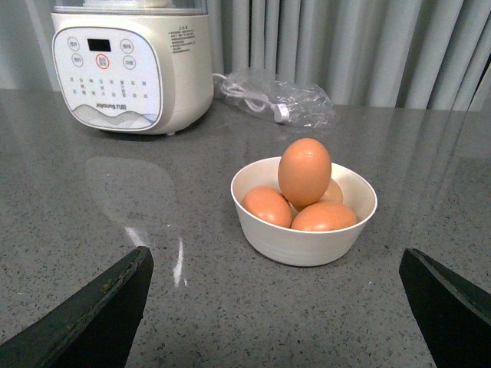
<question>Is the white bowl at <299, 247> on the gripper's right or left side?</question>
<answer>right</answer>
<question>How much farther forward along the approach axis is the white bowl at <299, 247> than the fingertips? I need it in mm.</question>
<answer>90 millimetres</answer>
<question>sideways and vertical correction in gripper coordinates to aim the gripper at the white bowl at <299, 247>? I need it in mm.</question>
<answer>right: 30 millimetres / down: 75 millimetres</answer>
